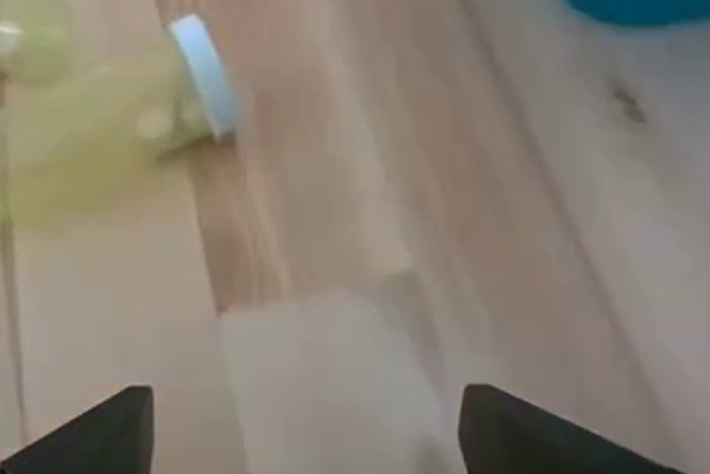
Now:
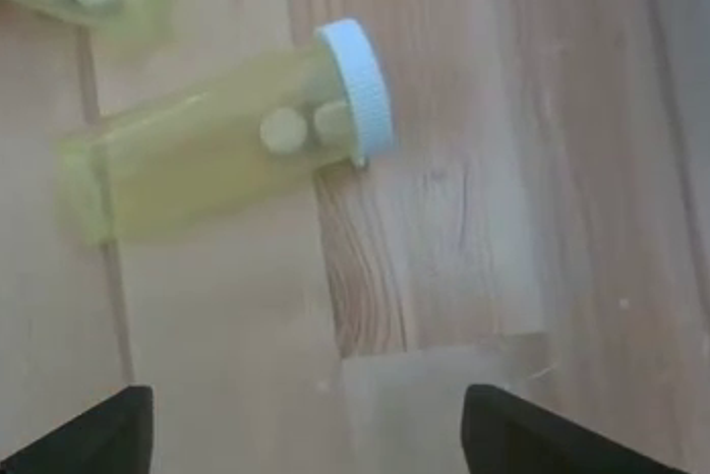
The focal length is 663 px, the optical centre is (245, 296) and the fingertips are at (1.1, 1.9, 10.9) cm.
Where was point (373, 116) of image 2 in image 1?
[216, 93]
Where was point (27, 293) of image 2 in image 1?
out of view
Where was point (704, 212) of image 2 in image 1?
[551, 155]
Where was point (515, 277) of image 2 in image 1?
[378, 226]
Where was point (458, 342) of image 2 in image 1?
[331, 290]
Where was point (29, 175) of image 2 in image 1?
out of view
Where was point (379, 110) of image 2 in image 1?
[222, 89]
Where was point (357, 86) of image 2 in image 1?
[201, 70]
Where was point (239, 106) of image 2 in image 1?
[111, 96]
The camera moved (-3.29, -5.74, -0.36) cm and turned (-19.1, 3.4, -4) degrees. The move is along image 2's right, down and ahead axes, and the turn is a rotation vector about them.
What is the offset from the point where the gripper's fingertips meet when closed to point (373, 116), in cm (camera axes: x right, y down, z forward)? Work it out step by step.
In image 1: (216, 93)
Lens distortion: small
Corrected for the turn = (216, 93) rotated by (19.1, -3.4, 4) degrees = (193, -193)
Shift in y = -193 - 116 = -309 px
Pixels from centre = -193 - 296 = -489 px
Depth = (focal length * move down - pixels from centre * move ahead) / shift = (663 * (-5.74) - (-489) * (-0.36)) / (-309) = (-3805.62 - 176.04) / (-309) = -3981.66 / (-309) = 12.9 cm
Right of the camera = (x - centre x) * depth / focal length = (373 - 245) * 12.9 / 663 = 2.5 cm
Down from the camera = (y - centre y) * depth / focal length = (116 - 296) * 12.9 / 663 = -3.5 cm
From the fingertips = (right, down, depth) - fingertips = (2.5, -3.5, 12.9) - (1.1, 1.9, 10.9) = (1.4, -5.4, 2.0) cm
Would the fingertips close on that exact spot? no
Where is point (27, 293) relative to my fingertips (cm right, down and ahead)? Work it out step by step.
In image 1: out of view, so can't triangulate
Estimated depth ≈ 14.3 cm
Right of the camera = (x - centre x) * depth / focal length = (27 - 245) * 14.3 / 663 = -4.7 cm
Down from the camera = (y - centre y) * depth / focal length = (293 - 296) * 14.3 / 663 = -0.1 cm
From the fingertips = (right, down, depth) - fingertips = (-4.7, -0.1, 14.3) - (1.1, 1.9, 10.9) = (-5.8, -2.0, 3.4) cm
Would the fingertips close on that exact spot? no
